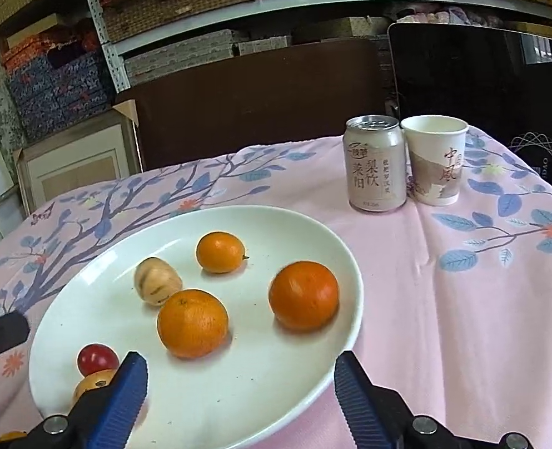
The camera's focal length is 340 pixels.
- camera range to the pink tabletop at (491, 335): 18.7 cm
- the white plate at (240, 424)–pixel (436, 338) distance: 13.8 cm
- camera-nearest of pixel (327, 113) and the white plate at (240, 424): The white plate at (240, 424)
